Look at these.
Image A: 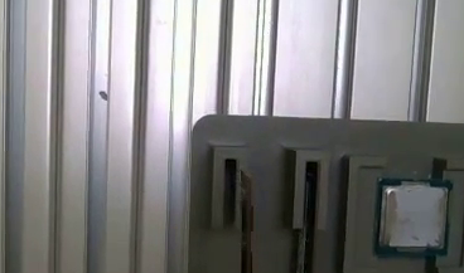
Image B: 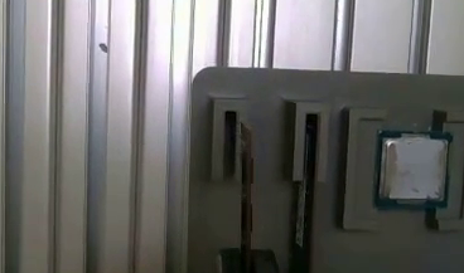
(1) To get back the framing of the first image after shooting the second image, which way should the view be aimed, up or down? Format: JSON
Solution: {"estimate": "up"}
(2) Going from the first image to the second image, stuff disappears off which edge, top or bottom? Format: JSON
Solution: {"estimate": "top"}
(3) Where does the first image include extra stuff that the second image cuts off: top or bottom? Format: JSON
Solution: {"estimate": "top"}
